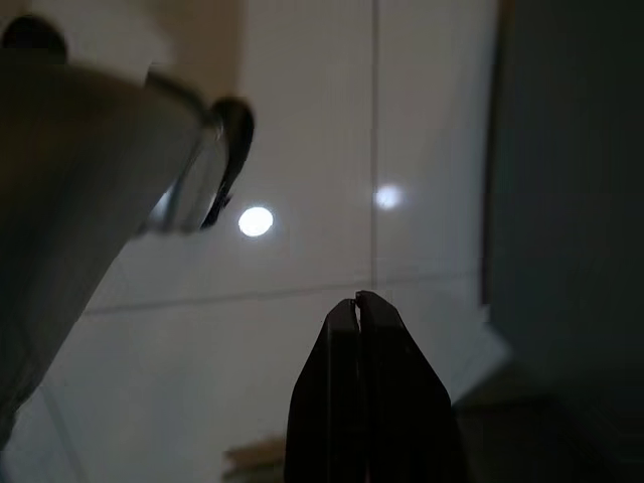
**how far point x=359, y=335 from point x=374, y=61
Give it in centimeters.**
52.9 centimeters

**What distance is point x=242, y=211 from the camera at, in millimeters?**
584 millimeters

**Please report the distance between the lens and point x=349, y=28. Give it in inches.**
21.0 inches

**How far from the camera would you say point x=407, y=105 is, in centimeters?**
56.5 centimeters

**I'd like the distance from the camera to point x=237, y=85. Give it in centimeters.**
53.3 centimeters

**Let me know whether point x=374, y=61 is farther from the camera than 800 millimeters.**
Nope

